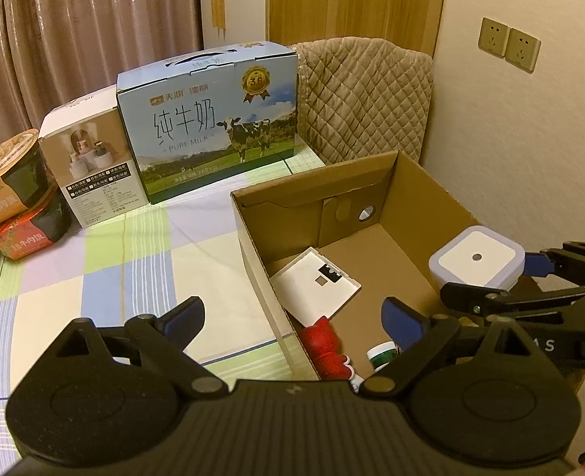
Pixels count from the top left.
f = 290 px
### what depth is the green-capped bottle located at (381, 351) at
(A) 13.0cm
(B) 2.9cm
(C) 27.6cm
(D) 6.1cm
(C)

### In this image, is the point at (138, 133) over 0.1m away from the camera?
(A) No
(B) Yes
(B)

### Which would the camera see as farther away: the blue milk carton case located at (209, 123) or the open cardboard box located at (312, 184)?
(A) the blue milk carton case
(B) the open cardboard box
(A)

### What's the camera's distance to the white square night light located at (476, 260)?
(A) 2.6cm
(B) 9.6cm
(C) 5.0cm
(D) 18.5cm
(D)

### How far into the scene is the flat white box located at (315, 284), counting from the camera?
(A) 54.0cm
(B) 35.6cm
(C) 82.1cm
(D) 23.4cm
(B)

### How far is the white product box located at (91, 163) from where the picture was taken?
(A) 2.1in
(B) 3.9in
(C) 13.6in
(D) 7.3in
(C)

